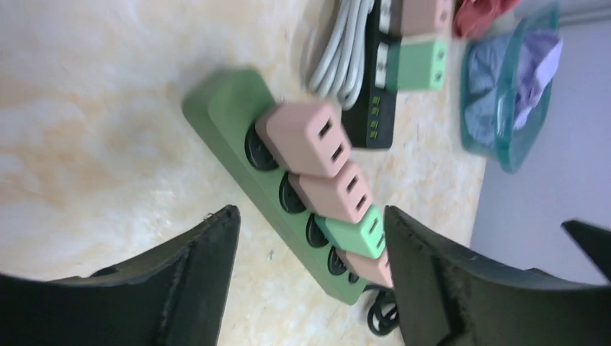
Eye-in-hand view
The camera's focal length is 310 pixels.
From where the picture was taken, point (228, 44) is about 20.3 centimetres away.
As the crow flies, point (153, 163) to point (385, 293) is 32.3 centimetres.
Of point (143, 82) and point (332, 55), the camera is closer to point (143, 82).
Weighing point (153, 163) against point (287, 63) for camera distance, the nearer is point (153, 163).
The range from the camera to point (302, 81) is 25.6 centimetres.
Point (385, 293) lies at roughly 39.3 centimetres from the camera.
